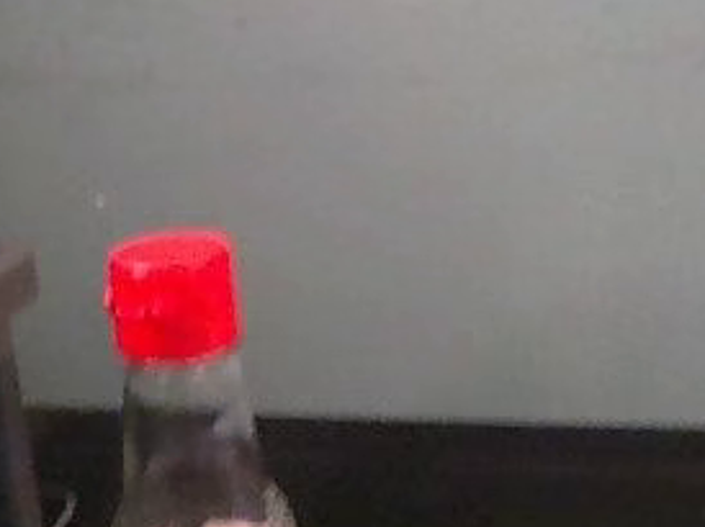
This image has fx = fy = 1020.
The spot at pixel (86, 314) lies at roughly 87cm from the camera.
The spot at pixel (698, 420) lies at roughly 83cm from the camera.
The spot at pixel (549, 482) lies at roughly 47cm from the camera.
The spot at pixel (554, 129) lies at roughly 77cm from the camera.
The spot at pixel (546, 24) lies at roughly 74cm from the camera.
The spot at pixel (497, 284) lies at roughly 81cm from the camera.
The spot at pixel (199, 11) lies at roughly 77cm from the camera.
